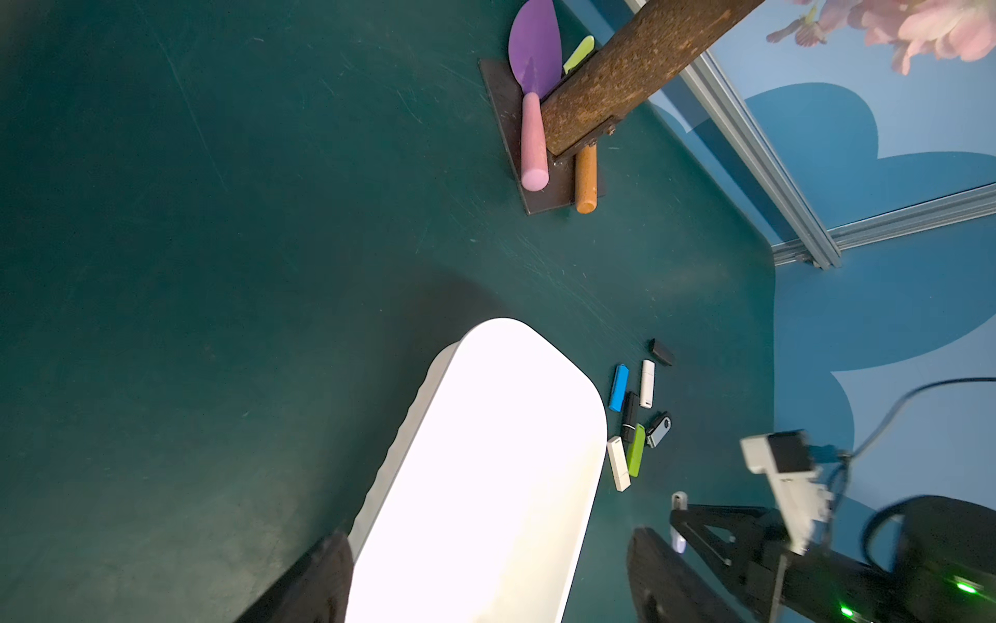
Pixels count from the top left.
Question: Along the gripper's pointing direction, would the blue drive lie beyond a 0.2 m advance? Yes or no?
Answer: Yes.

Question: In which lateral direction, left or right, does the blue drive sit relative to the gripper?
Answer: Right.

